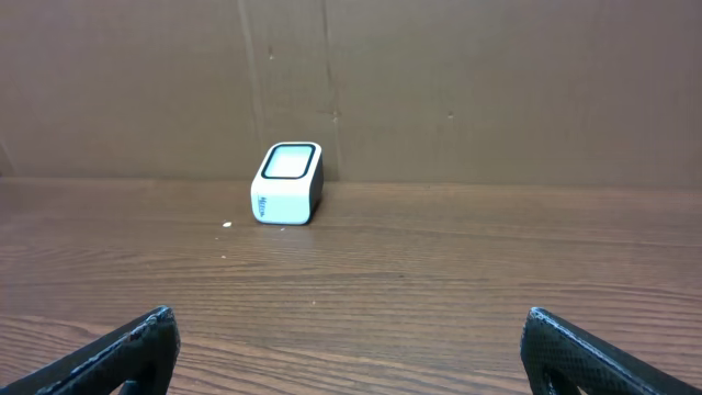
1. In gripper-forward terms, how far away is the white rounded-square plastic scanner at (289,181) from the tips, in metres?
Estimated 0.409 metres.
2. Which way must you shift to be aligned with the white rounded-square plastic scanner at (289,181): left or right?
Confirmed: left.
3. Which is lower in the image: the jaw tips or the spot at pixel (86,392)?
The spot at pixel (86,392) is lower in the image.
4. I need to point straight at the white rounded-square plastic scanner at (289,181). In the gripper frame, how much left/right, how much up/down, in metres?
Move 0.089 metres left and 0.125 metres down.
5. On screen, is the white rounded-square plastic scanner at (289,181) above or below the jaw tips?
The white rounded-square plastic scanner at (289,181) appears above the jaw tips in the image.
